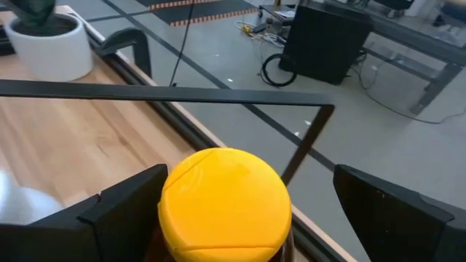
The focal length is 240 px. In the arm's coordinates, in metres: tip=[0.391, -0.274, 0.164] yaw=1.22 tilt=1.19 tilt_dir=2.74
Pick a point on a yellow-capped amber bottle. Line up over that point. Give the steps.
Yellow-capped amber bottle: at (224, 199)
Spot straight below the gripper: below the picture
Gap right in the picture ≈ -0.015 m
Gap up in the picture ≈ -0.026 m (measured in the arm's xy plane; from this camera angle, the point appears above the landing spot)
Picture right, in the arm's axes = (cos(yaw), sin(yaw)) = (cos(1.22), sin(1.22)) = (0.344, 0.939)
Picture up, in the arm's axes = (-sin(yaw), cos(yaw)) = (-0.939, 0.344)
Move = gap right × picture right + gap up × picture up = -0.015 × (0.344, 0.939) + (-0.026) × (-0.939, 0.344) = (0.019, -0.023) m
Target = tip + move = (0.391, -0.274) + (0.019, -0.023) = (0.410, -0.297) m
Distance to move = √(0.019² + (-0.023)²) = 0.030 m
Lined up before moving (within 0.02 m)? 0.030 ≥ 0.02, so no
